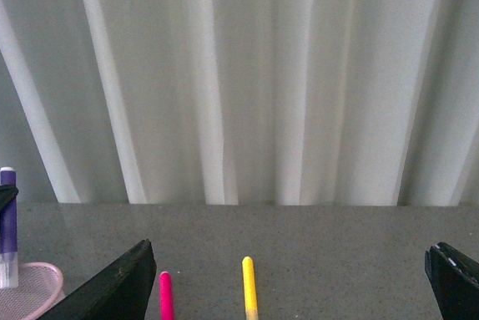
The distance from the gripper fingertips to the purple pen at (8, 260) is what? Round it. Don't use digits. Thirty-four centimetres.
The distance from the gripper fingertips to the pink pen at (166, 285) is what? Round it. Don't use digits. Forty-one centimetres.
